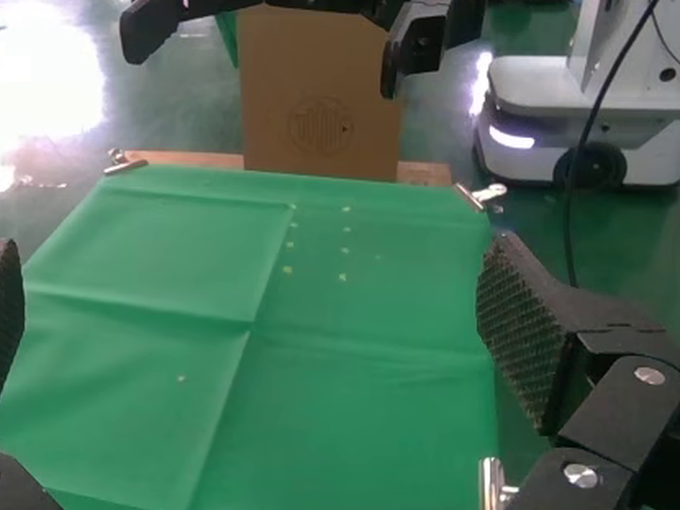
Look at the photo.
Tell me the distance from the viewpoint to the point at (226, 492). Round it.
roughly 65cm

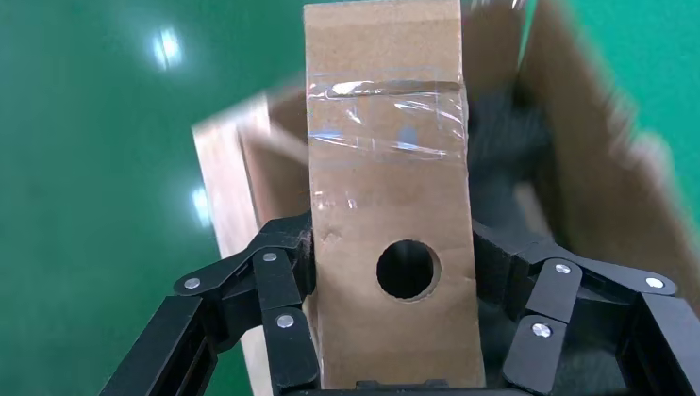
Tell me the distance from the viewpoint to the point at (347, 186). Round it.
roughly 14cm

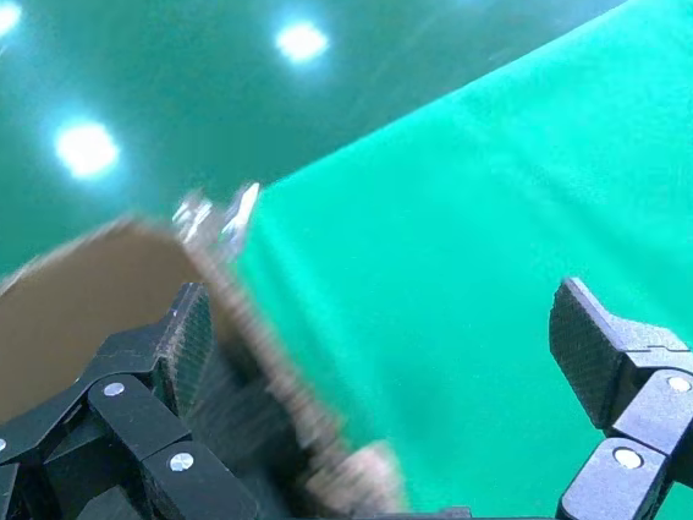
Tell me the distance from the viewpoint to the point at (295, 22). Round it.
roughly 55cm

